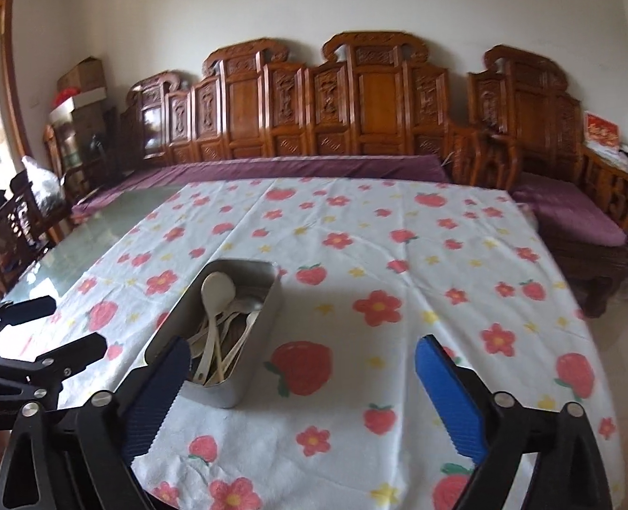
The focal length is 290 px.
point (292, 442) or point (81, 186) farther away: point (81, 186)
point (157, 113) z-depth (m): 1.52
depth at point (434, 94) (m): 1.14
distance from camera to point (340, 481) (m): 0.21
